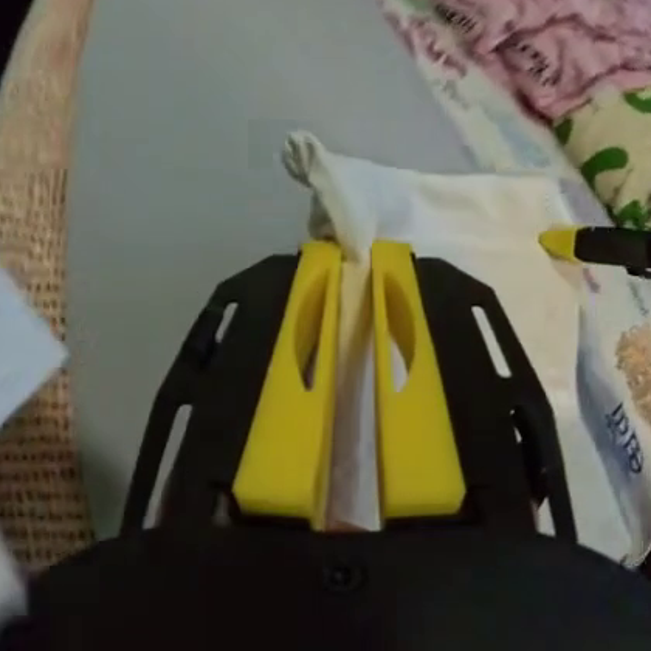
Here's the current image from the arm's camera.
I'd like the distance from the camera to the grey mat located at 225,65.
16.3 inches.
